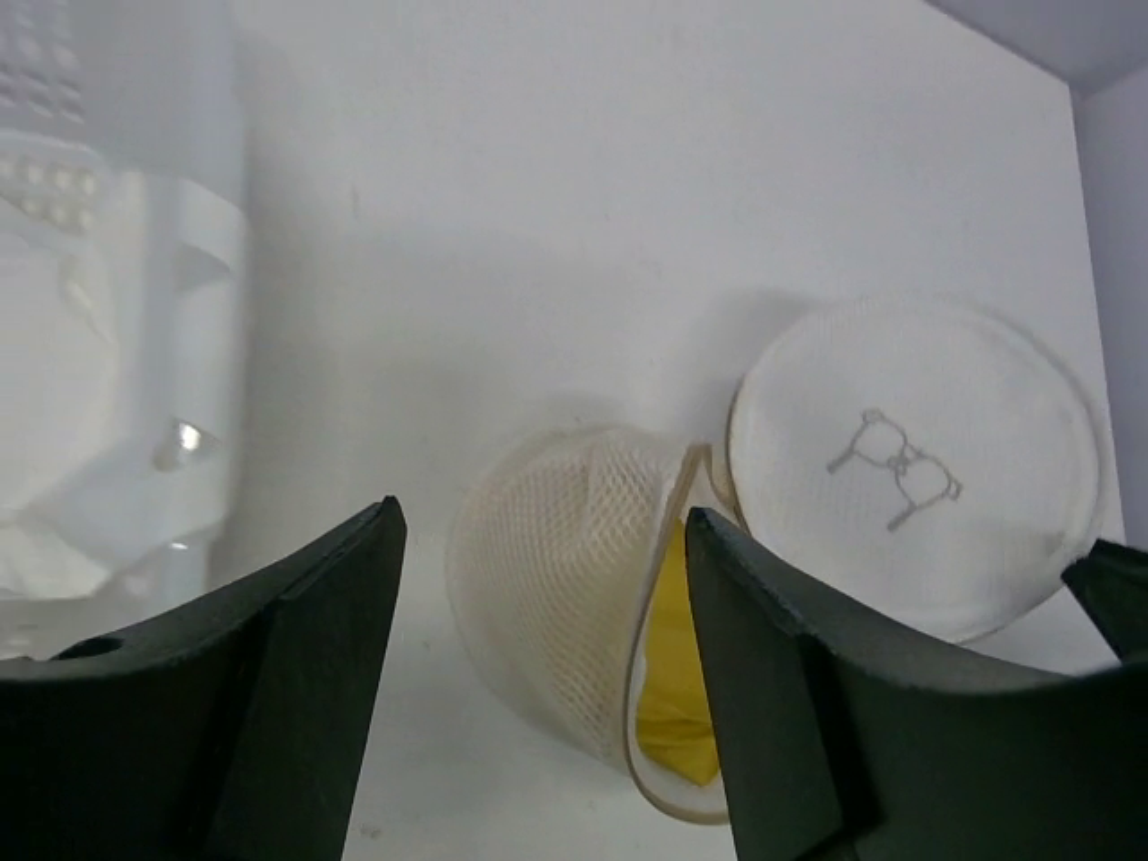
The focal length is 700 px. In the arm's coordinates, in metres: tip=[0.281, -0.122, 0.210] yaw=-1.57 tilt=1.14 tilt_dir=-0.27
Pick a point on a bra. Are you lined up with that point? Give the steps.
Bra: at (673, 720)
Going straight down, the gripper lands at: (337, 542)
Error right in the image ≈ 0.129 m
Error up in the image ≈ -0.074 m
Image right, in the arm's axes = (cos(yaw), sin(yaw)) = (cos(-1.57), sin(-1.57)) = (0.001, -1.000)
Image up, in the arm's axes = (-sin(yaw), cos(yaw)) = (1.000, 0.001)
Move = error right * image right + error up * image up = 0.129 * (0.001, -1.000) + (-0.074) * (1.000, 0.001) = (-0.074, -0.129) m
Target = tip + move = (0.281, -0.122) + (-0.074, -0.129) = (0.207, -0.251) m
Length of the move = sqrt((-0.074)^2 + (-0.129)^2) = 0.149 m
Lined up (within 0.02 m)? 0.149 >= 0.02, so no
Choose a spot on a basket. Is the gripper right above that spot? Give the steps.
Basket: at (108, 359)
Going straight down, the gripper lands at: (337, 542)
Error right in the image ≈ -0.096 m
Error up in the image ≈ 0.066 m
Image right, in the arm's axes = (cos(yaw), sin(yaw)) = (cos(-1.57), sin(-1.57)) = (0.001, -1.000)
Image up, in the arm's axes = (-sin(yaw), cos(yaw)) = (1.000, 0.001)
Move = error right * image right + error up * image up = -0.096 * (0.001, -1.000) + 0.066 * (1.000, 0.001) = (0.066, 0.096) m
Target = tip + move = (0.281, -0.122) + (0.066, 0.096) = (0.347, -0.026) m
Length of the move = sqrt(0.066^2 + 0.096^2) = 0.116 m
Lined up (within 0.02 m)? 0.116 >= 0.02, so no
